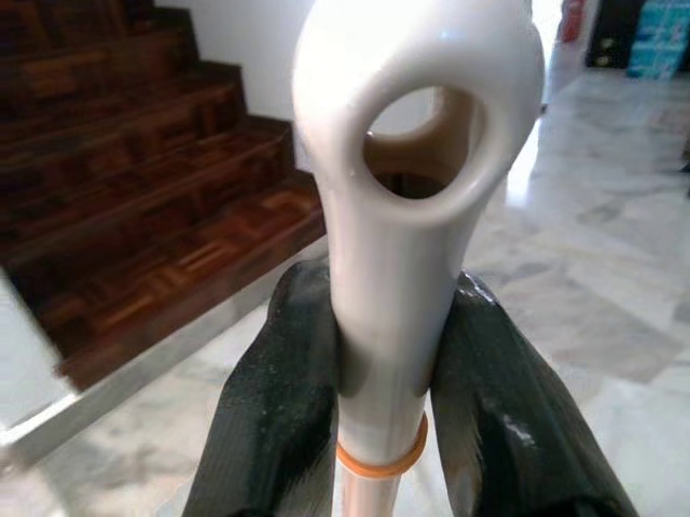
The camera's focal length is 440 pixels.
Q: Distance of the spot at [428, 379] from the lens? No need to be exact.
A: 85 millimetres
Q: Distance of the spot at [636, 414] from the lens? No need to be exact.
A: 921 millimetres
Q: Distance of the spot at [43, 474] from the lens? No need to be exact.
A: 910 millimetres
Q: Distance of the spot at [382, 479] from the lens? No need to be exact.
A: 110 millimetres
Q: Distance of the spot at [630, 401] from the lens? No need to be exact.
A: 944 millimetres
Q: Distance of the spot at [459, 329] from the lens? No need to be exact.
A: 74 millimetres
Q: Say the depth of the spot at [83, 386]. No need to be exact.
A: 949 millimetres
